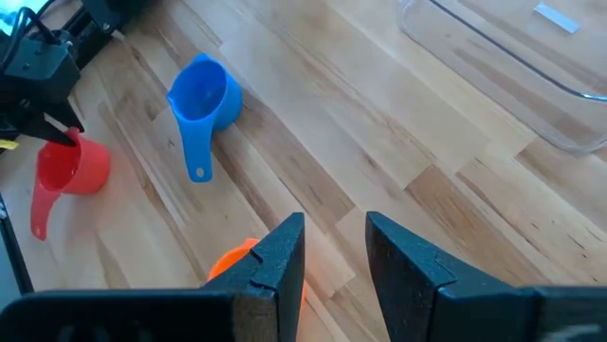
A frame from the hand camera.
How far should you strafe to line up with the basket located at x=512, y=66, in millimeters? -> 183 mm right
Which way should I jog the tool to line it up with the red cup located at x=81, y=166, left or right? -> left
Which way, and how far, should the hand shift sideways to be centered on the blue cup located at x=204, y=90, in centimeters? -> 14.4 cm left
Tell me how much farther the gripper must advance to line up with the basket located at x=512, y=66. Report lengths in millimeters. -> 213 mm
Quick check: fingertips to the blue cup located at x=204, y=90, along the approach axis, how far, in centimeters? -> 30.4 cm
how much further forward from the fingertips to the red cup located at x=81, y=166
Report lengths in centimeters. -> 25.9 cm
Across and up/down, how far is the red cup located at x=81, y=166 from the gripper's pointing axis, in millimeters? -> 294 mm left; 70 mm down
